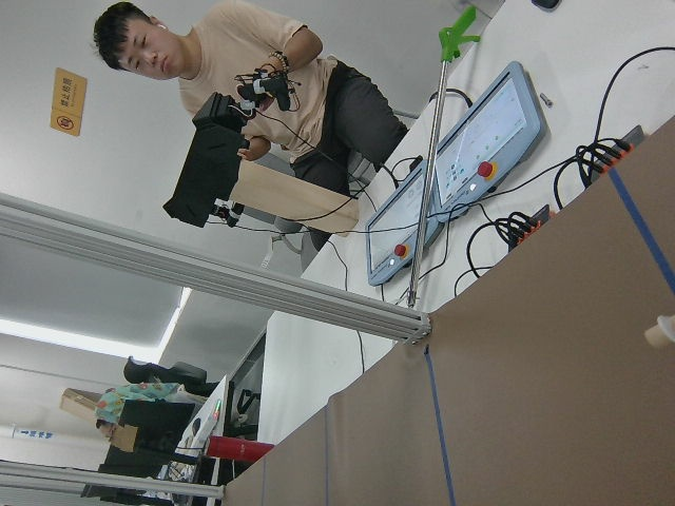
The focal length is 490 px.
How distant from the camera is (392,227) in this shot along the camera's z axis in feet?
4.07

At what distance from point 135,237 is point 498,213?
0.64 metres

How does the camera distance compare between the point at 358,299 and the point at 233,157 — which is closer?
the point at 358,299

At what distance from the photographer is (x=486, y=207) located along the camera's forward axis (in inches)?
37.82

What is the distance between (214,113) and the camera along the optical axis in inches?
49.03

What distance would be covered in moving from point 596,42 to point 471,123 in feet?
0.92

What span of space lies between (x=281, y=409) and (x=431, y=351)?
3.295 feet

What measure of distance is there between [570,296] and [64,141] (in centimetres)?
296.7

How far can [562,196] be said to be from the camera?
79.3 cm

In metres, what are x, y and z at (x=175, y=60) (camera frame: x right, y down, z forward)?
(-0.541, -0.633, 1.615)

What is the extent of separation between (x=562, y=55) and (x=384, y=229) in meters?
0.57

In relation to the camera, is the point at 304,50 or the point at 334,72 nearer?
the point at 304,50

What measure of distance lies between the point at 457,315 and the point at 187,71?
1.35 metres

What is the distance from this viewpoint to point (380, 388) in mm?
934

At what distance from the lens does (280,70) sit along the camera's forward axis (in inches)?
61.21

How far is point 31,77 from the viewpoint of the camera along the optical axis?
250.8 centimetres

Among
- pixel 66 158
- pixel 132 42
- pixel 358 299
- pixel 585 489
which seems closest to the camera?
pixel 585 489

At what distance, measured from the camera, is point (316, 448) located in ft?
3.66

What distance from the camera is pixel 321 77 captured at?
1701mm

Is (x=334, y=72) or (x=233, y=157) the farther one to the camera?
(x=334, y=72)

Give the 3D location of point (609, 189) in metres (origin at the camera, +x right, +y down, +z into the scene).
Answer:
(0.327, -0.075, 0.589)

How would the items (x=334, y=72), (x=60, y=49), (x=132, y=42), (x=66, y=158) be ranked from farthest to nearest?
(x=66, y=158), (x=60, y=49), (x=334, y=72), (x=132, y=42)

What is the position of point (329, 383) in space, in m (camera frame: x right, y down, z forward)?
(-0.026, 0.377, 1.395)
